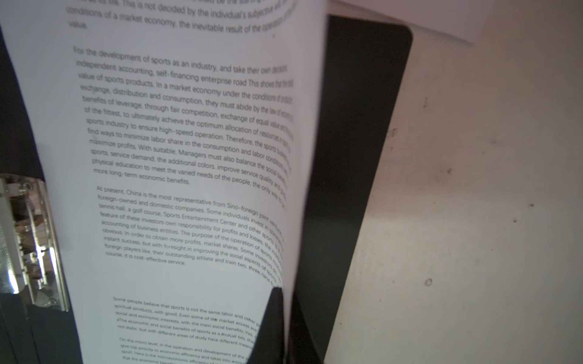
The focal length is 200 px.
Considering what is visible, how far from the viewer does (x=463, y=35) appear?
101mm

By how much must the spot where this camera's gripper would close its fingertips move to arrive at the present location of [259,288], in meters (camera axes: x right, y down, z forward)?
(-0.014, 0.021, 0.051)

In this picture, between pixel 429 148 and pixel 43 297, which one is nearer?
pixel 429 148

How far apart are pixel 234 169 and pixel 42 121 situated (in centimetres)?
11.7

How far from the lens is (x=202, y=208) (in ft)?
0.428

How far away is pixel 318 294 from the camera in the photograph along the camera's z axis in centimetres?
14.6

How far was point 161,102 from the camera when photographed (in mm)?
114

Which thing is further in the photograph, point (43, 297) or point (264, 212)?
point (43, 297)

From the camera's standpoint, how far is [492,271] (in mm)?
135

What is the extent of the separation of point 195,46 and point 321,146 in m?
0.083

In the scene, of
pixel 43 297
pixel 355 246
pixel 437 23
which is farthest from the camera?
pixel 43 297

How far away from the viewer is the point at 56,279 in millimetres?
152

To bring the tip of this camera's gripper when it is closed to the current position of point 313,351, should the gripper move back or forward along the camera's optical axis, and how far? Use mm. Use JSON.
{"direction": "back", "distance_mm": 35}

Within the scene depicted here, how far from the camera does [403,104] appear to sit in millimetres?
110

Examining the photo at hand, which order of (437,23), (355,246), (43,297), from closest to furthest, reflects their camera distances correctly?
(437,23), (355,246), (43,297)

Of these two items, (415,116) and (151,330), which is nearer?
(415,116)

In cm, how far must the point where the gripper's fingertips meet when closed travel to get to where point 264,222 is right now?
4.7

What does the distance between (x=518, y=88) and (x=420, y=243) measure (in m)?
0.093

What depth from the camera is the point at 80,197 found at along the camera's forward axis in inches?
5.19

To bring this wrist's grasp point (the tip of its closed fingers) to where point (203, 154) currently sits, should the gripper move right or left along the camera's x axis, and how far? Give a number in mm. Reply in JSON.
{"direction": "left", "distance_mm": 45}

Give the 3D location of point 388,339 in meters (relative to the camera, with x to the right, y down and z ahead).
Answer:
(0.082, 0.112, 0.155)

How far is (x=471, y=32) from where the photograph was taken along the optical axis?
3.95 inches

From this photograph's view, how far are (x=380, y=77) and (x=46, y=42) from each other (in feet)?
0.588

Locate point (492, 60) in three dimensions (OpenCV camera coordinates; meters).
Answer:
(0.107, -0.058, 0.103)

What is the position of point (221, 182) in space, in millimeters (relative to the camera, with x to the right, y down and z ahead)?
(-37, 0, 125)

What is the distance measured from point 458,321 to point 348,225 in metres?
0.111

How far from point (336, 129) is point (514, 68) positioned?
9.3 centimetres
